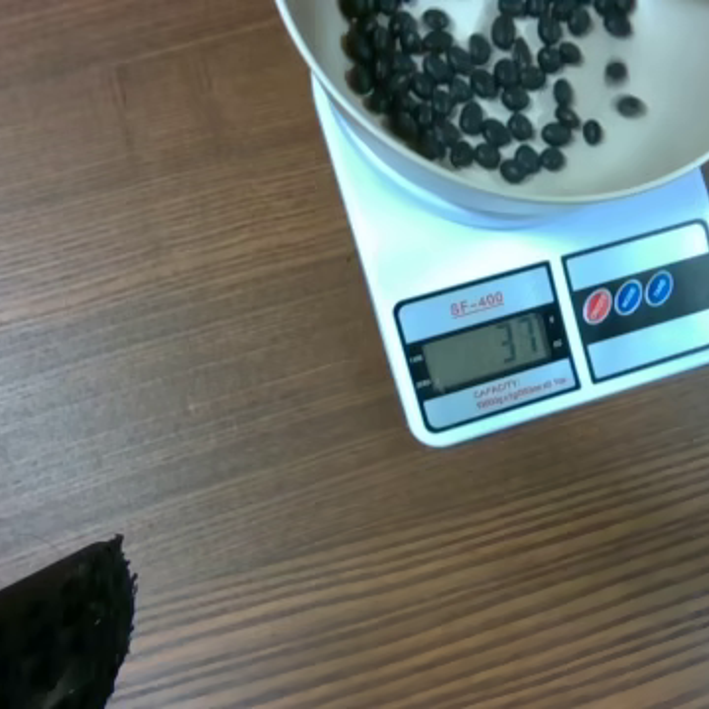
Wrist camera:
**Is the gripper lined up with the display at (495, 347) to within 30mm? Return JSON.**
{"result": false}

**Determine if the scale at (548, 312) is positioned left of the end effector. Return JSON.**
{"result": false}

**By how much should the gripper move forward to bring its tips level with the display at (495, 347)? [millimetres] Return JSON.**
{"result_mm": 167}

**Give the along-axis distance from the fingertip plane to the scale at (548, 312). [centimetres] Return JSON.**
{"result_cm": 17.6}

